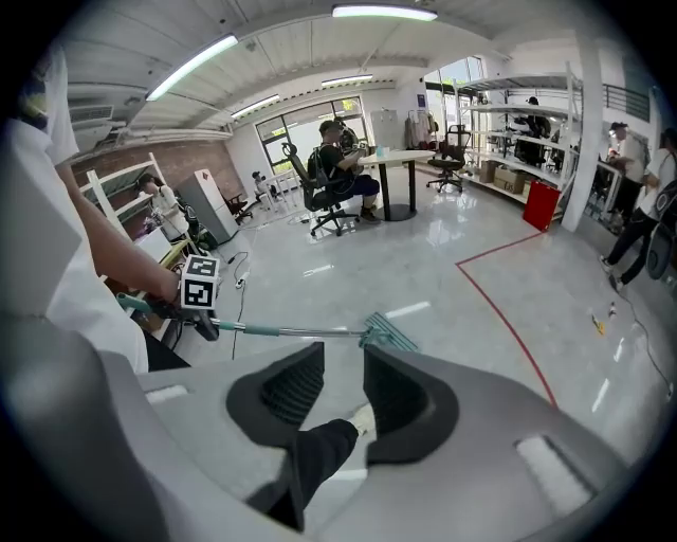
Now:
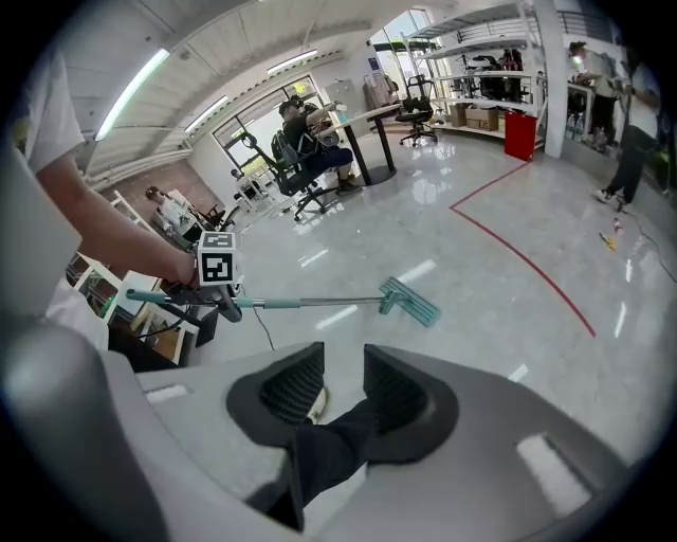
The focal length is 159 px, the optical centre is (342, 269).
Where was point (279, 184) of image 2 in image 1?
[305, 193]
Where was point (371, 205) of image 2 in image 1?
[384, 242]
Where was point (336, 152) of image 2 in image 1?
[365, 183]
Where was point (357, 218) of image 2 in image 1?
[368, 251]
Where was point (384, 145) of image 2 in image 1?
[411, 184]
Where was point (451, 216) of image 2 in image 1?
[454, 272]
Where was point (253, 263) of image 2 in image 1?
[261, 263]
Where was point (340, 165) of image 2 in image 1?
[365, 195]
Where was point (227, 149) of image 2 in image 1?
[265, 144]
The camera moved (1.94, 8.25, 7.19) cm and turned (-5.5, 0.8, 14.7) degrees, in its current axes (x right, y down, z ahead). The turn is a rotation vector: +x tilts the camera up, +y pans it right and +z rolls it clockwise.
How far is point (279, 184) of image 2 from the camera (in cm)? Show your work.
Same point in image 1: (305, 193)
Lens distortion: too large to triangulate
Depth by eye ≈ 145.0 cm
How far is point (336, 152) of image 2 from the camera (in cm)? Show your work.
Same point in image 1: (365, 183)
Lens distortion: too large to triangulate
Depth by eye ≈ 135.0 cm
